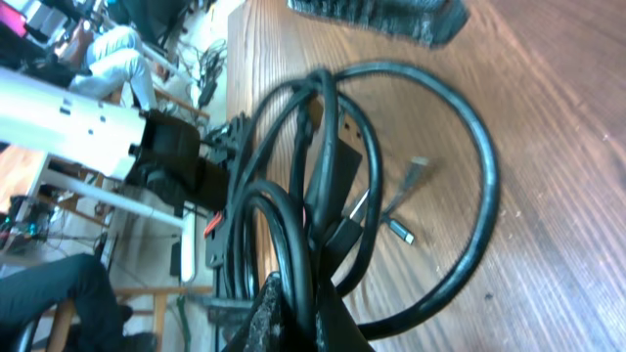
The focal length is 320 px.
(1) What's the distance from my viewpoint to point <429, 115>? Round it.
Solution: 35 centimetres
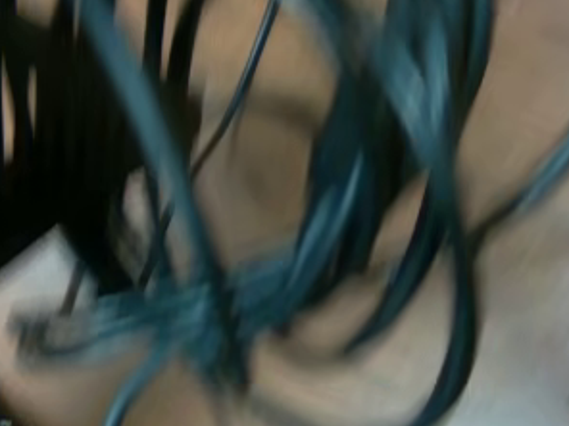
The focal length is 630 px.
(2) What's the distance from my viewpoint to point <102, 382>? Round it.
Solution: 41 centimetres
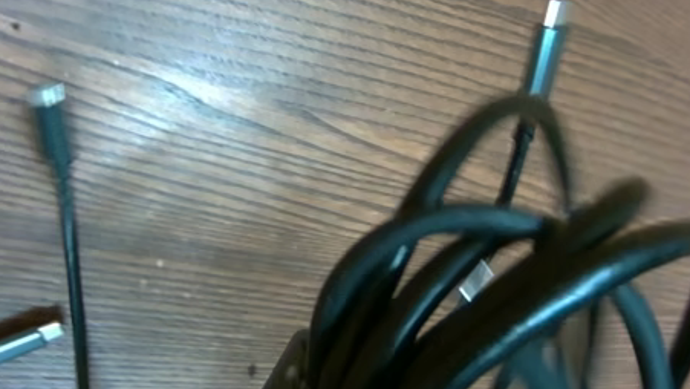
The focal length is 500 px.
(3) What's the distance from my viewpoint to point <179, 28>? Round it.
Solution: 22 centimetres
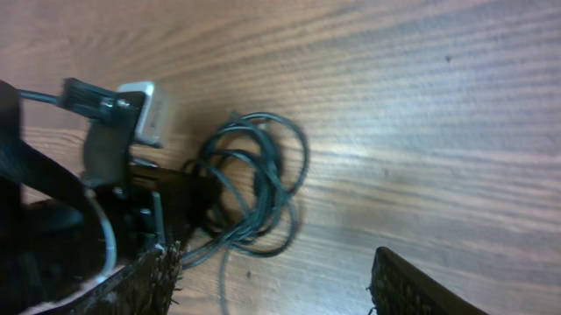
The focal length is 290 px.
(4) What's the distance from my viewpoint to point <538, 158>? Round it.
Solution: 20 centimetres
